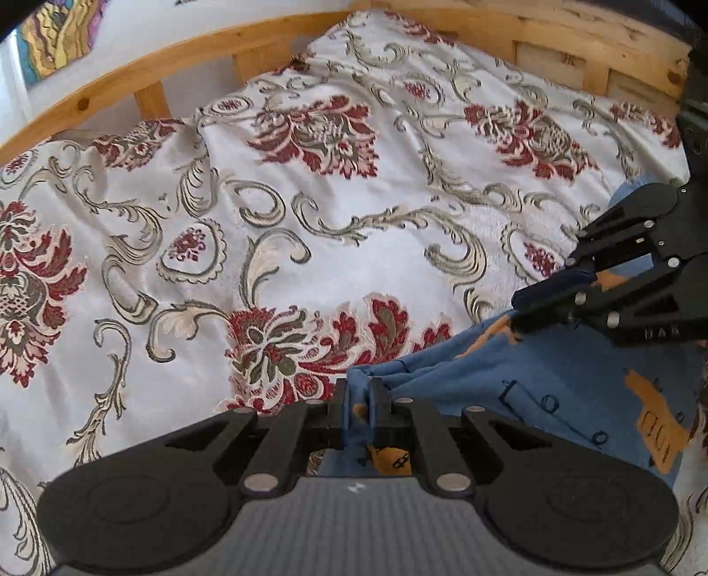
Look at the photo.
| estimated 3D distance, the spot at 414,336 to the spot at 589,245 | 5.2 inches |
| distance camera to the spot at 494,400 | 6.4 inches |
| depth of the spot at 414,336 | 7.9 inches |
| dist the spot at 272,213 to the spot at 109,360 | 7.0 inches |
